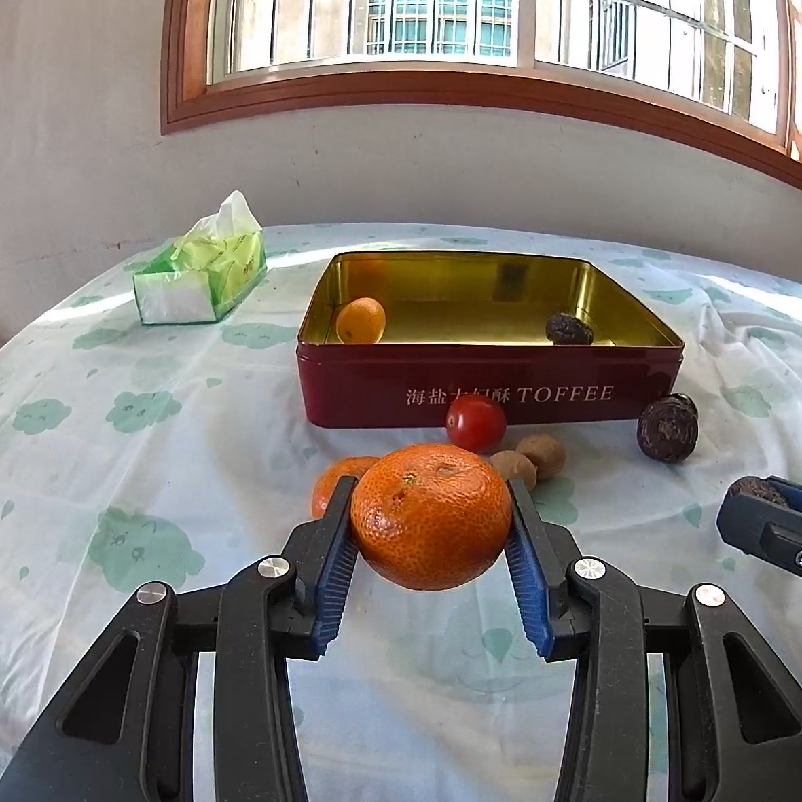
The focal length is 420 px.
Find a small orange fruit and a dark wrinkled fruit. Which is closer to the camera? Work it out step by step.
Small orange fruit: at (429, 518), depth ≈ 8.9 cm
Dark wrinkled fruit: at (565, 328), depth ≈ 29.5 cm
Comparison: 8.9 < 29.5
Closer: small orange fruit
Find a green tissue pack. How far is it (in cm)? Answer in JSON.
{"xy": [203, 276], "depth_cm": 32.0}
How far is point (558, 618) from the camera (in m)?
0.068
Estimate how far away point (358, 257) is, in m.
0.353
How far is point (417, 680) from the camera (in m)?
0.117
